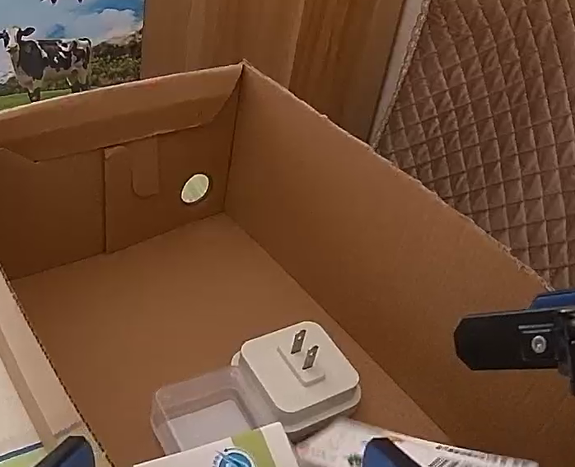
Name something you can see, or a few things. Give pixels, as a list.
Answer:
- clear plastic case (198,413)

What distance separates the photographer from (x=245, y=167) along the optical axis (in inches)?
17.81

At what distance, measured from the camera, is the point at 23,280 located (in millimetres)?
392

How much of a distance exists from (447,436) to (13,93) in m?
0.46

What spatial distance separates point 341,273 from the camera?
0.40m

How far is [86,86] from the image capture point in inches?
21.31

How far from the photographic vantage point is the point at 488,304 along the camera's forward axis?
30.7 cm

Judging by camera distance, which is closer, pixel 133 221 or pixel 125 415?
pixel 125 415

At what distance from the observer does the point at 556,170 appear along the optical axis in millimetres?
701

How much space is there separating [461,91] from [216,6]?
34.1 cm

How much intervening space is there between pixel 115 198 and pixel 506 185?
53.8cm

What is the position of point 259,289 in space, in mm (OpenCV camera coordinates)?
(-19, 39, 432)

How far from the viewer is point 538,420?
29.6 cm

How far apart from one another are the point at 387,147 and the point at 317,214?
1.774 ft

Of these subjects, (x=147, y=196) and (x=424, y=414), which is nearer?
(x=424, y=414)

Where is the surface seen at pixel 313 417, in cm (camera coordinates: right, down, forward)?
(1.5, 10.2, 33.0)

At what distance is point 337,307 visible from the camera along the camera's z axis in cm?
41.4

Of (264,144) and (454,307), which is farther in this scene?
(264,144)
